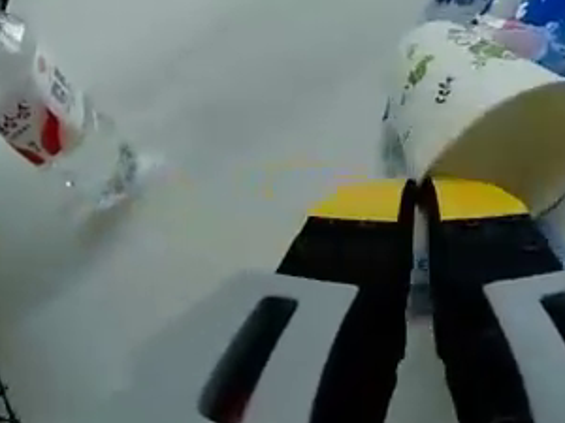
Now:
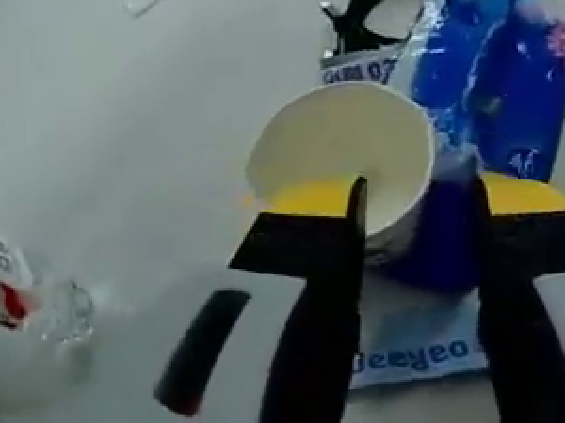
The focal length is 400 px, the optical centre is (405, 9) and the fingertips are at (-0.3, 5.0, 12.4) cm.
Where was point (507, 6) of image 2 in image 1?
out of view
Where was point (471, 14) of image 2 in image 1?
out of view
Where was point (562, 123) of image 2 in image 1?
out of view
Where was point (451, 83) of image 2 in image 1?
[558, 7]
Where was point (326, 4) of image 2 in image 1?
out of view
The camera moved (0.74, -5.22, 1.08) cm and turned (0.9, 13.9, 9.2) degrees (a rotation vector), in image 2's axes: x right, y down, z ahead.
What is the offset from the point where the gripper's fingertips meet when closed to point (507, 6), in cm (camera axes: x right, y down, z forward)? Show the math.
Same point in image 1: out of view, so can't triangulate
Depth ≈ 24.5 cm
Right of the camera ≈ 6.4 cm
Down from the camera ≈ -0.2 cm
Offset = (right, down, depth) - fingertips = (6.4, -0.2, 24.5) - (-0.3, 5.0, 12.4) = (6.7, -5.2, 12.1) cm
Between the fingers? no
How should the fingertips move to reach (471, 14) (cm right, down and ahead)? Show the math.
Same point in image 1: out of view, so can't triangulate
Depth ≈ 26.2 cm
Right of the camera = (x - centre x) · depth / focal length = (471 - 405) · 26.2 / 400 = 4.3 cm
Down from the camera = (y - centre y) · depth / focal length = (14 - 9) · 26.2 / 400 = 0.3 cm
Offset = (right, down, depth) - fingertips = (4.3, 0.3, 26.2) - (-0.3, 5.0, 12.4) = (4.6, -4.7, 13.8) cm
Between the fingers? no
